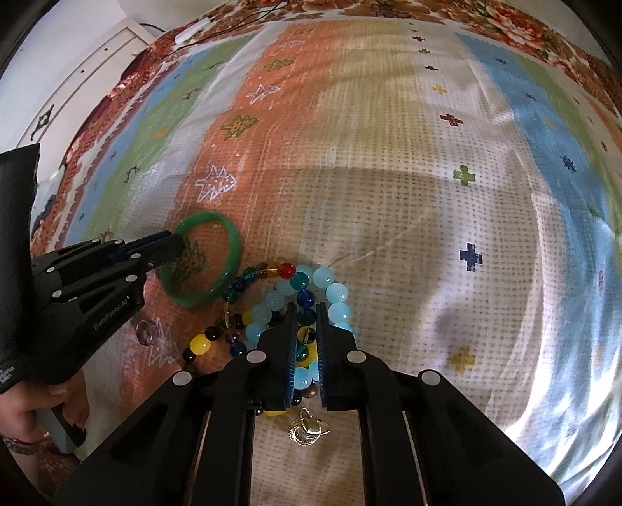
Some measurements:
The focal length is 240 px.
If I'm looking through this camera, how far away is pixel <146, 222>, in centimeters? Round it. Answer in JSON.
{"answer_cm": 18}
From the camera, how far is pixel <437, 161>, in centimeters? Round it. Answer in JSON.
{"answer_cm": 14}
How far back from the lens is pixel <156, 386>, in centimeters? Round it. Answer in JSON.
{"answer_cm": 13}
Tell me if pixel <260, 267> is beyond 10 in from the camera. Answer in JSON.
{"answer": false}
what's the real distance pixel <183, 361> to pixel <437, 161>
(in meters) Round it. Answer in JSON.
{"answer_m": 0.22}
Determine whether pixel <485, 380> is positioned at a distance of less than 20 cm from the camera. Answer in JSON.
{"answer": true}
